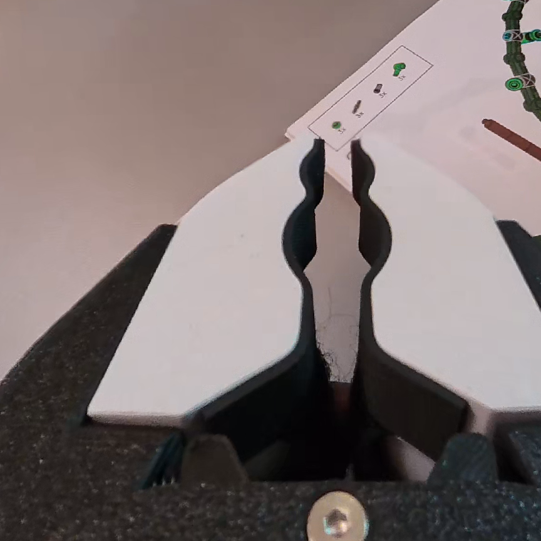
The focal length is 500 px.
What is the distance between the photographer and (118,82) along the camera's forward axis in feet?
0.762

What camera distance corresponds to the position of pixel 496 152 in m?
0.164

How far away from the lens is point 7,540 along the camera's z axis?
0.064 meters

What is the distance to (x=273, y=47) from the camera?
21.2cm

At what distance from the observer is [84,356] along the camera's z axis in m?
0.079

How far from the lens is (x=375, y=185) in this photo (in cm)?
10.1
